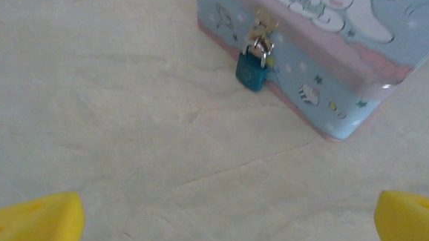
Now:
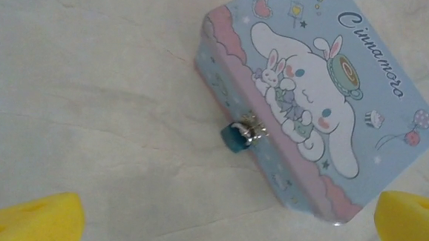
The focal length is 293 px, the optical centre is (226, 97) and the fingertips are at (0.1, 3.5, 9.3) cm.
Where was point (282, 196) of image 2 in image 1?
[319, 117]
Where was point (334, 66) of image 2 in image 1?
out of view
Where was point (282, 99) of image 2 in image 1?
out of view
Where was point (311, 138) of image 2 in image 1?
[325, 14]
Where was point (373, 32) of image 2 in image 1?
out of view
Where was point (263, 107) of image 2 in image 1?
out of view
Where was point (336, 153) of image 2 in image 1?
[360, 23]
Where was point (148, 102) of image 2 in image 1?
[157, 61]
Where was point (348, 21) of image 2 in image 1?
out of view
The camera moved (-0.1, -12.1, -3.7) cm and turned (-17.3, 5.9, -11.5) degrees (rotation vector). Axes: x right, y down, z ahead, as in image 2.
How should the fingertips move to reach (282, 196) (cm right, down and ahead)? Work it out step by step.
In image 1: (319, 117)
Lens distortion: small
Corrected for the turn = (319, 117) rotated by (17.3, -5.9, 11.5) degrees = (291, 44)
Shift in y = 44 − 196 = -152 px
Pixels from centre = 44 − 97 = -53 px
Depth = (focal length × move down − pixels from centre × move ahead) / shift = (293 × (-12.1) − (-53) × (-3.7)) / (-152) = (-3545.3 − 196.1) / (-152) = -3741.4 / (-152) = 24.6 cm
Right of the camera = (x − centre x) × depth / focal length = (282 − 226) × 24.6 / 293 = 4.7 cm
Down from the camera = (y − centre y) × depth / focal length = (196 − 97) × 24.6 / 293 = 8.3 cm
From the fingertips = (right, down, depth) − fingertips = (4.7, 8.3, 24.6) − (0.1, 3.5, 9.3) = (4.6, 4.8, 15.3) cm
Between the fingers? no
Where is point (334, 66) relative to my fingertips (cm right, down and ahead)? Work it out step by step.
In image 1: out of view, so can't triangulate
Estimated depth ≈ 22.0 cm
Right of the camera = (x − centre x) × depth / focal length = (334 − 226) × 22.0 / 293 = 8.1 cm
Down from the camera = (y − centre y) × depth / focal length = (66 − 97) × 22.0 / 293 = -2.3 cm
From the fingertips = (right, down, depth) − fingertips = (8.1, -2.3, 22.0) − (0.1, 3.5, 9.3) = (8.0, -5.8, 12.7) cm
Between the fingers? no
